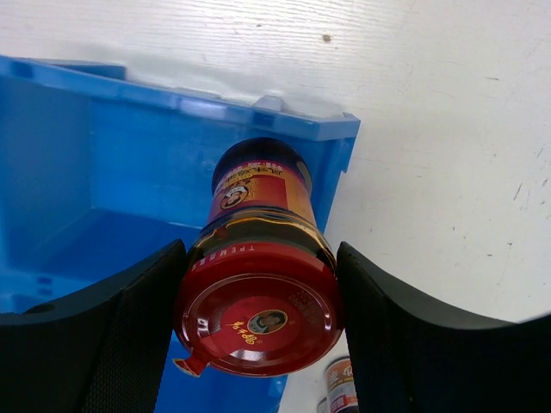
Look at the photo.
camera depth of point (40, 160) = 245 mm.
Euclidean point (398, 199)–point (217, 70) = 203 mm.
closer to viewer point (355, 232) vs point (217, 70) = Point (217, 70).
